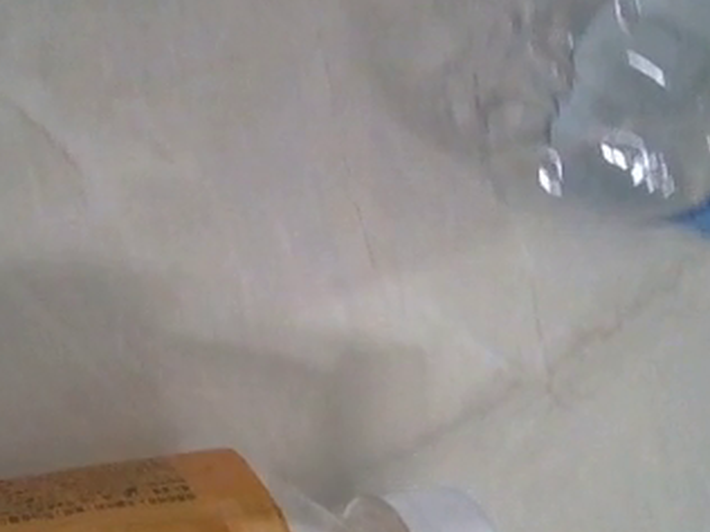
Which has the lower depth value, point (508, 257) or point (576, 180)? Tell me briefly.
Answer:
point (576, 180)
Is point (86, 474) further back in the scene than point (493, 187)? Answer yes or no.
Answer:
no
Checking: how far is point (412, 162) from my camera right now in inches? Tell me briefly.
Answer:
Depth: 7.6 inches.
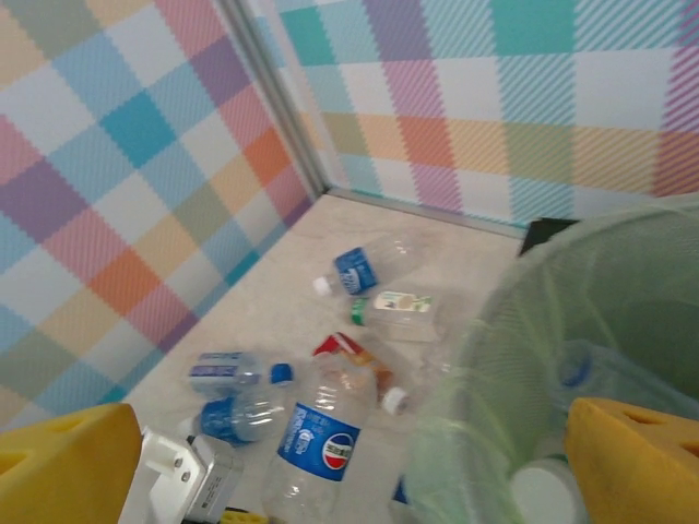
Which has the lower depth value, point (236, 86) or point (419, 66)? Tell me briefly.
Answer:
point (419, 66)
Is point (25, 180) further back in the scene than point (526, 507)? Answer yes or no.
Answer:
yes
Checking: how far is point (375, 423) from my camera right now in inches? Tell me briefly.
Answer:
Depth: 20.2 inches.
